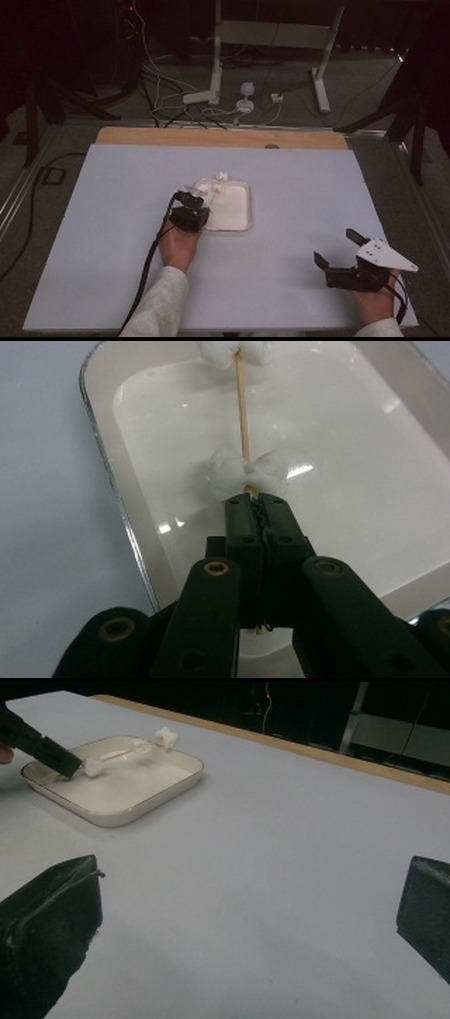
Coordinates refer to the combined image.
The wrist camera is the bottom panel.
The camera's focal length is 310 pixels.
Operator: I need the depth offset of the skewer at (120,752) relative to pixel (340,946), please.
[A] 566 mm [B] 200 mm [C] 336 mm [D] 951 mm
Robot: [B]
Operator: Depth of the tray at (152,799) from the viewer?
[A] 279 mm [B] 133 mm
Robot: [A]
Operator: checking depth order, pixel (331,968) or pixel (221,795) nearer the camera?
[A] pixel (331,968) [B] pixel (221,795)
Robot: [A]
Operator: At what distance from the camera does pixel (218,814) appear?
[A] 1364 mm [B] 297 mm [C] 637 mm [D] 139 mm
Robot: [B]
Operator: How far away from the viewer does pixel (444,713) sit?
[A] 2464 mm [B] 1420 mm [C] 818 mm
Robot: [B]
